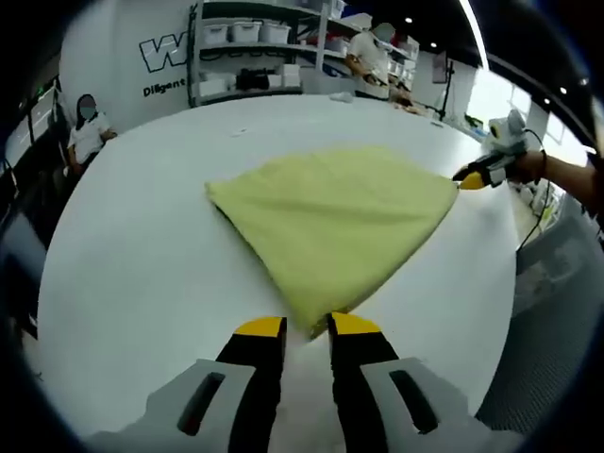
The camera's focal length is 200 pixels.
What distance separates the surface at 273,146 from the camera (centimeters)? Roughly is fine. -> About 34 centimeters.
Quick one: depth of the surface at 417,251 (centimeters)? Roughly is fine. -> About 19 centimeters.
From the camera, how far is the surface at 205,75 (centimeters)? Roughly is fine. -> About 145 centimeters.
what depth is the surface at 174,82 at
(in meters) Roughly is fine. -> About 1.47 meters.
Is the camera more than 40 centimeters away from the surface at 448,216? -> No.
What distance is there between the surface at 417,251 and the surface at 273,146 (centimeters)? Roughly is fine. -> About 29 centimeters.
